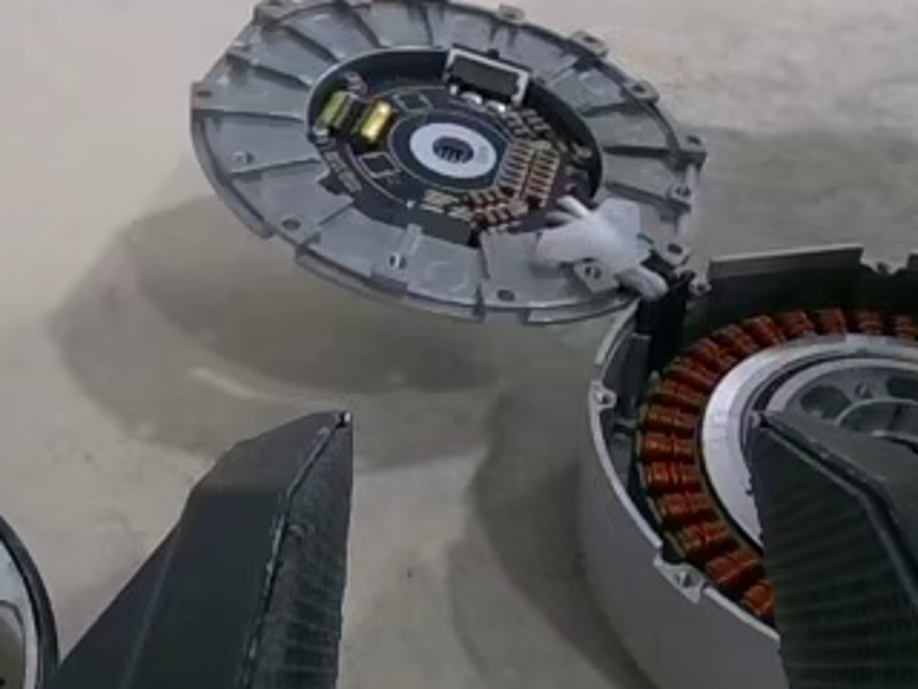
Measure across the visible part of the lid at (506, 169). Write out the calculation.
Physical size ~ 8.3 cm
Edges: (201, 81), (686, 222)
Apparent size = sqrt((686 - 201)**2 + (222 - 81)**2) = 505 px
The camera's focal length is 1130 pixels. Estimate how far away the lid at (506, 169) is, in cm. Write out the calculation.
Distance from the camera = focal length * physical size / apparent size = 1130 * 8.3 / 505 = 18.6 cm
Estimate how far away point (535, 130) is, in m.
0.200
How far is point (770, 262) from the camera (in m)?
0.181
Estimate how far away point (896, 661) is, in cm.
7.1
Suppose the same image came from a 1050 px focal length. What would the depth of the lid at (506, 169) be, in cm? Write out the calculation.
Distance from the camera = focal length * physical size / apparent size = 1050 * 8.3 / 505 = 17.3 cm
